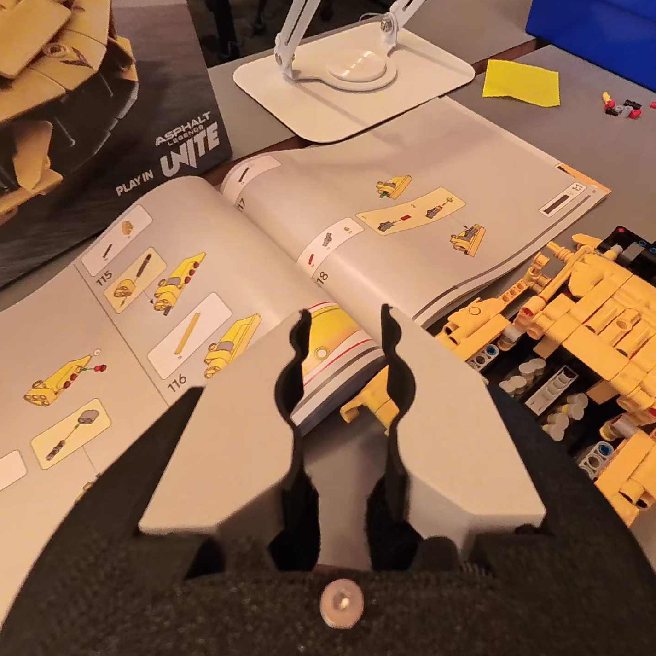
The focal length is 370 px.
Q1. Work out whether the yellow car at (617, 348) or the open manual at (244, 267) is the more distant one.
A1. The open manual.

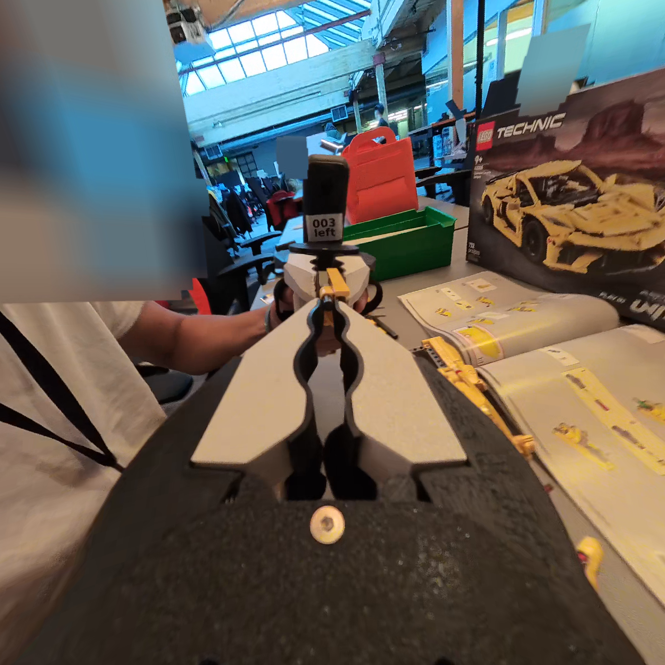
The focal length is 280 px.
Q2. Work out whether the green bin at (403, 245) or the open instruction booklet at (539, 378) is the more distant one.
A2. The green bin.

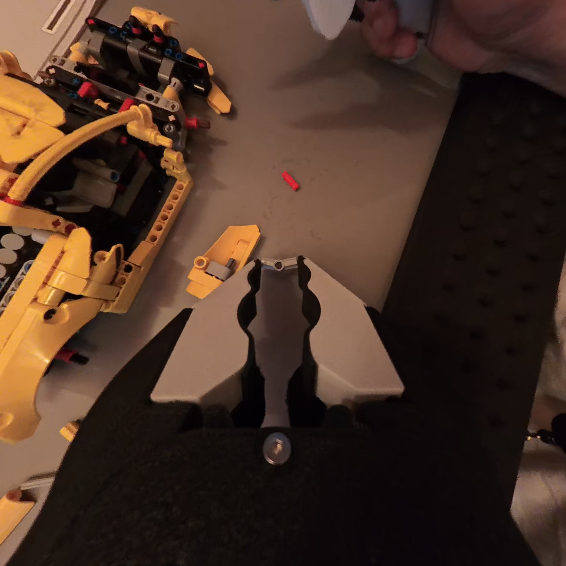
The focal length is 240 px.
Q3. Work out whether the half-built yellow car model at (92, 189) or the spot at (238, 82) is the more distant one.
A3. The spot at (238, 82).

